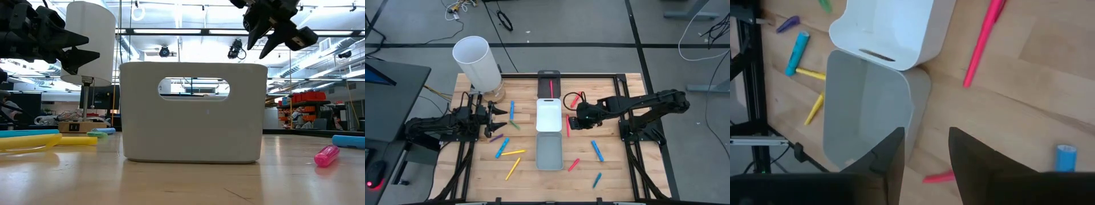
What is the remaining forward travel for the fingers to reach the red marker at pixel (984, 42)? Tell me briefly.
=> Roughly 14.5 centimeters ahead of the tips.
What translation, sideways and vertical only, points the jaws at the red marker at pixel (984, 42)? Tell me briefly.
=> 8.0 centimeters right and 4.7 centimeters up to line up with the red marker at pixel (984, 42).
